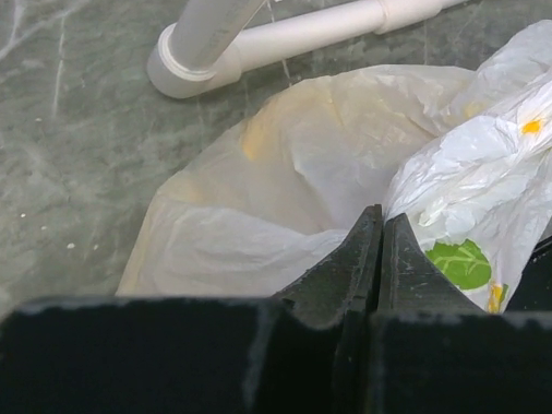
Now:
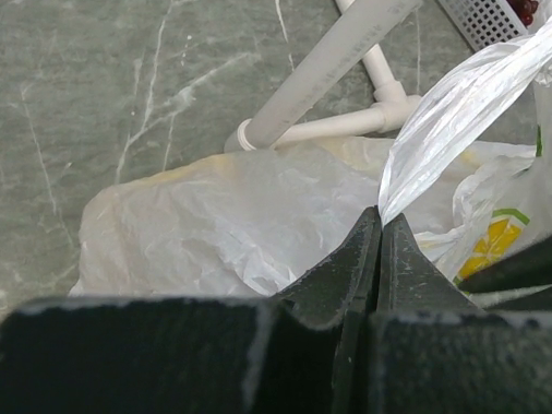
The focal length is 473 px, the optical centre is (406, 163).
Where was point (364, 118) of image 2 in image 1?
[357, 15]
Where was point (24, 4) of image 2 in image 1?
out of view
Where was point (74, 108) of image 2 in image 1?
out of view
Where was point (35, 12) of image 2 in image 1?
out of view
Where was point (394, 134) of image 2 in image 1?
[397, 35]
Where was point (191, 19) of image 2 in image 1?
out of view
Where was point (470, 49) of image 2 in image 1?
out of view
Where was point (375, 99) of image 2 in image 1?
out of view
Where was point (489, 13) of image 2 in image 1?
out of view
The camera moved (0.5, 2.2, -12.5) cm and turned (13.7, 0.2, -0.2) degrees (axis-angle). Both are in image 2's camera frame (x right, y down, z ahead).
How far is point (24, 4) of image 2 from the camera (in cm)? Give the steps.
Same point in image 1: out of view, so can't triangulate
Depth ≈ 35.6 cm
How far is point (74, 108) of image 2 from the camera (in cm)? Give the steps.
Same point in image 1: out of view, so can't triangulate
Depth ≈ 35.2 cm
